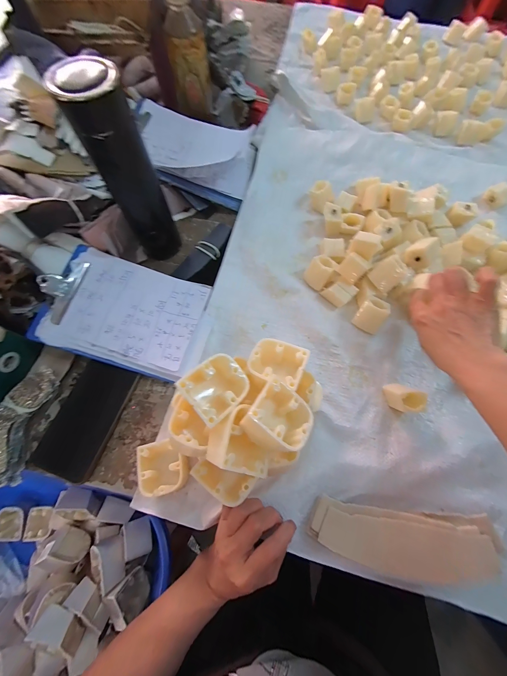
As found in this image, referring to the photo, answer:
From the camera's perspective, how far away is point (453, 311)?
0.289 metres

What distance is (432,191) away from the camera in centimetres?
44.0

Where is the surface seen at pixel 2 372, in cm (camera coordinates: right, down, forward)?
(-31.0, 4.2, 32.0)

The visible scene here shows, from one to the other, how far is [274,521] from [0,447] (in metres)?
0.327

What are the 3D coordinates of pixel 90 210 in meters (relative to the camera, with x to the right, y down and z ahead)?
(-0.236, -0.184, 0.374)

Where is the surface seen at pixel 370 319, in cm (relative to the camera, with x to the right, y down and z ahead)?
(17.0, -2.6, 37.4)

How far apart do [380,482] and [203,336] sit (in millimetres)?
284

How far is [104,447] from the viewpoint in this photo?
329 mm

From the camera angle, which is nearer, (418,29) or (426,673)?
(426,673)

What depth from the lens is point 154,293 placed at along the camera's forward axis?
14.72 inches

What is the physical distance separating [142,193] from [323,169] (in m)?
0.342

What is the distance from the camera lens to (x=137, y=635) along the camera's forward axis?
26.6cm

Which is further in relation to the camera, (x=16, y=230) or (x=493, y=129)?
(x=493, y=129)

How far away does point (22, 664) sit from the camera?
0.348 m

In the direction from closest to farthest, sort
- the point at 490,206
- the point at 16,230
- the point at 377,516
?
the point at 377,516 < the point at 16,230 < the point at 490,206

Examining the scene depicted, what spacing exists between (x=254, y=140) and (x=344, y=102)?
252 mm

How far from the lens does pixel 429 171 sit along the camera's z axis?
18.91 inches

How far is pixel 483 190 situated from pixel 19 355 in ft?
2.605

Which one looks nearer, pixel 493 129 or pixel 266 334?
pixel 266 334

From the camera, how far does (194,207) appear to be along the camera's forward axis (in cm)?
45.2

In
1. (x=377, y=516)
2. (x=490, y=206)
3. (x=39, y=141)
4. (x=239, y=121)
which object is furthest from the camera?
(x=239, y=121)

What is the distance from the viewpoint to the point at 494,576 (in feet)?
0.913

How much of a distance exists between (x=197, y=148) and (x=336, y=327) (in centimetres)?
38.8
